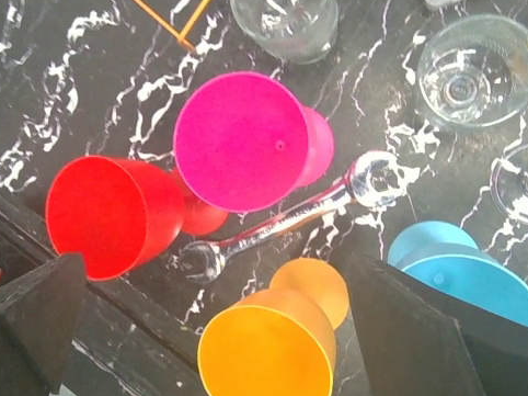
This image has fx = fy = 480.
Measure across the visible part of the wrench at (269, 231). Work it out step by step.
Actual size ≈ 21.3 cm
Opposite edges: (185, 274), (382, 176)
Size in the image = √((382 − 185)² + (274 − 176)²) = 220 px
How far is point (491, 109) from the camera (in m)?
0.370
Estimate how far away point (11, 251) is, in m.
0.556
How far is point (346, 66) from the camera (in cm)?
41.5
